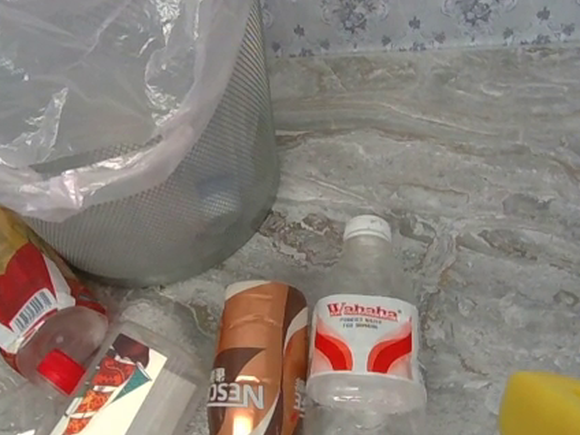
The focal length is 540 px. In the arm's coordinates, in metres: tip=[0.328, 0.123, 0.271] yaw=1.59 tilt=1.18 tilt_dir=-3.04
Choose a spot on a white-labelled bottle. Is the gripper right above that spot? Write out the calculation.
White-labelled bottle: pixel (101, 432)
Going straight down, the gripper lands: below the picture
Gap right in the picture ≈ -0.114 m
Gap up in the picture ≈ 0.062 m
Picture right, in the arm's axes = (cos(yaw), sin(yaw)) = (cos(1.59), sin(1.59)) = (-0.019, 1.000)
Picture up, in the arm's axes = (-sin(yaw), cos(yaw)) = (-1.000, -0.019)
Move = gap right × picture right + gap up × picture up = -0.114 × (-0.019, 1.000) + 0.062 × (-1.000, -0.019) = (-0.060, -0.115) m
Target = tip + move = (0.328, 0.123) + (-0.060, -0.115) = (0.268, 0.008) m
Distance to move = √((-0.060)² + (-0.115)²) = 0.130 m
Lined up (within 0.02 m)? 0.130 ≥ 0.02, so no
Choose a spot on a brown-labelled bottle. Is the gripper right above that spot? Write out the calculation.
Brown-labelled bottle: pixel (256, 398)
Going straight down, the gripper lands: below the picture
Gap right in the picture ≈ -0.031 m
Gap up in the picture ≈ 0.077 m
Picture right, in the arm's axes = (cos(yaw), sin(yaw)) = (cos(1.59), sin(1.59)) = (-0.019, 1.000)
Picture up, in the arm's axes = (-sin(yaw), cos(yaw)) = (-1.000, -0.019)
Move = gap right × picture right + gap up × picture up = -0.031 × (-0.019, 1.000) + 0.077 × (-1.000, -0.019) = (-0.076, -0.032) m
Target = tip + move = (0.328, 0.123) + (-0.076, -0.032) = (0.252, 0.091) m
Distance to move = √((-0.076)² + (-0.032)²) = 0.082 m
Lined up (within 0.02 m)? 0.082 ≥ 0.02, so no
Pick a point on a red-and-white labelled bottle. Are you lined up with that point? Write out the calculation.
Red-and-white labelled bottle: pixel (364, 350)
Going straight down, the gripper lands: below the picture
Gap right in the picture ≈ 0.031 m
Gap up in the picture ≈ 0.094 m
Picture right, in the arm's axes = (cos(yaw), sin(yaw)) = (cos(1.59), sin(1.59)) = (-0.019, 1.000)
Picture up, in the arm's axes = (-sin(yaw), cos(yaw)) = (-1.000, -0.019)
Move = gap right × picture right + gap up × picture up = 0.031 × (-0.019, 1.000) + 0.094 × (-1.000, -0.019) = (-0.095, 0.029) m
Target = tip + move = (0.328, 0.123) + (-0.095, 0.029) = (0.233, 0.152) m
Distance to move = √((-0.095)² + 0.029²) = 0.099 m
Lined up (within 0.02 m)? 0.099 ≥ 0.02, so no
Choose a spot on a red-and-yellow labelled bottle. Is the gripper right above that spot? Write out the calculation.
Red-and-yellow labelled bottle: pixel (12, 282)
Going straight down, the gripper lands: below the picture
Gap right in the picture ≈ -0.192 m
Gap up in the picture ≈ 0.166 m
Picture right, in the arm's axes = (cos(yaw), sin(yaw)) = (cos(1.59), sin(1.59)) = (-0.019, 1.000)
Picture up, in the arm's axes = (-sin(yaw), cos(yaw)) = (-1.000, -0.019)
Move = gap right × picture right + gap up × picture up = -0.192 × (-0.019, 1.000) + 0.166 × (-1.000, -0.019) = (-0.162, -0.195) m
Target = tip + move = (0.328, 0.123) + (-0.162, -0.195) = (0.166, -0.072) m
Distance to move = √((-0.162)² + (-0.195)²) = 0.254 m
Lined up (within 0.02 m)? 0.254 ≥ 0.02, so no
